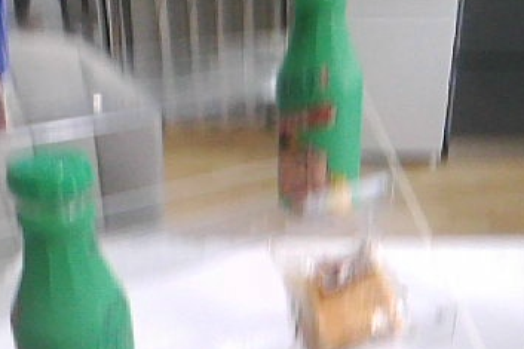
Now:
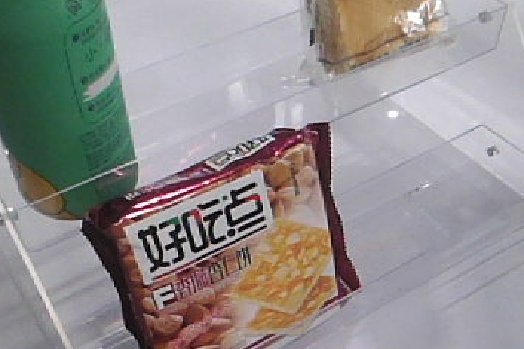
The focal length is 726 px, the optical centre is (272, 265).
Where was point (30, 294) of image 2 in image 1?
out of view
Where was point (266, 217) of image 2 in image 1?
out of view
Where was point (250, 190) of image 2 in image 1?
out of view
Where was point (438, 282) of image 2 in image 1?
out of view
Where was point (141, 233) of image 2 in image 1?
out of view
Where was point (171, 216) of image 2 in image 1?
out of view
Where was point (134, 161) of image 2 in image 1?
out of view
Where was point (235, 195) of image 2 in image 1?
out of view
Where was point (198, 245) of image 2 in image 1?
out of view
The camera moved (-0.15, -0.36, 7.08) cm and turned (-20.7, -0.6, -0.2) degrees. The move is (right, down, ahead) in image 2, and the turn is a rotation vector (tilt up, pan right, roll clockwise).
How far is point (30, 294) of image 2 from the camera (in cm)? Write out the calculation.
In image 1: out of view, so can't triangulate
Depth by eye ≈ 49.0 cm
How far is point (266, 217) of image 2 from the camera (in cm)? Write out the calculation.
In image 1: out of view, so can't triangulate
Depth by eye ≈ 39.2 cm
